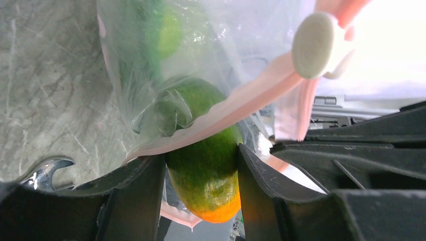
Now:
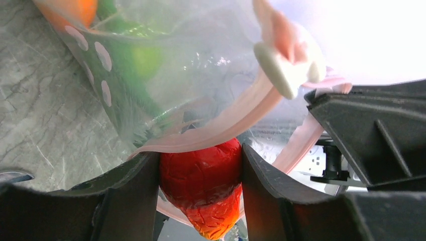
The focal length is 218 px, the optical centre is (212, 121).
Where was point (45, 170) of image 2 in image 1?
[82, 156]
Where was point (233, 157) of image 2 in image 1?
moved
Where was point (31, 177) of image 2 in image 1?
[72, 163]
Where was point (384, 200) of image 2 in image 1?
on the gripper
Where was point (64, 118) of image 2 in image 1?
[94, 110]
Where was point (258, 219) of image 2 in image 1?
on the gripper
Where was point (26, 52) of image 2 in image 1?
[60, 54]
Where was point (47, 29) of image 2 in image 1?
[76, 30]
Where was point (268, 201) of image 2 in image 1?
on the gripper
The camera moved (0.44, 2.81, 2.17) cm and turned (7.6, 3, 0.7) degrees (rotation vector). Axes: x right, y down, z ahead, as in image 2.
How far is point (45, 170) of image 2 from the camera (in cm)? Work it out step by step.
Same point in image 1: (82, 156)
Lens distortion: small
Corrected for the turn = (82, 156) rotated by (-7.6, -3, -0.7) degrees = (62, 190)
Parallax in y = 190 - 170 = 20 px
Pixels from centre = 190 - 121 = 69 px
Depth = (focal length * move down - pixels from centre * move ahead) / parallax = (218 * 2.81 - 69 * 2.17) / 20 = (612.58 - 149.73) / 20 = 462.85 / 20 = 23.1 cm
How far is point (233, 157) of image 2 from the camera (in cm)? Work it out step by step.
Same point in image 1: it moved, so can't triangulate
Estimated depth ≈ 12.5 cm
